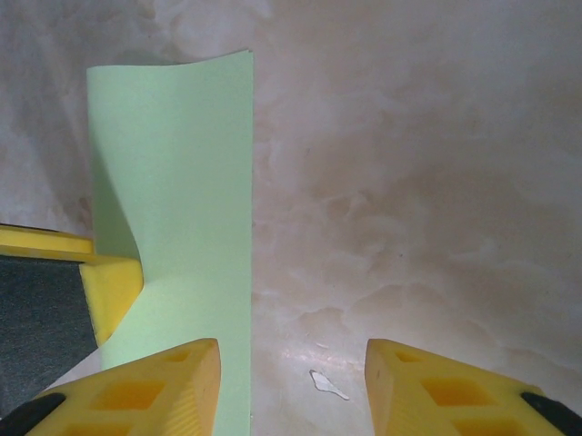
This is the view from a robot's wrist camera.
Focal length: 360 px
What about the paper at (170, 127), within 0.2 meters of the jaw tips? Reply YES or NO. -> YES.
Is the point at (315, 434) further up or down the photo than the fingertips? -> Down.
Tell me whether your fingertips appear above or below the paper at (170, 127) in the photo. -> Below.
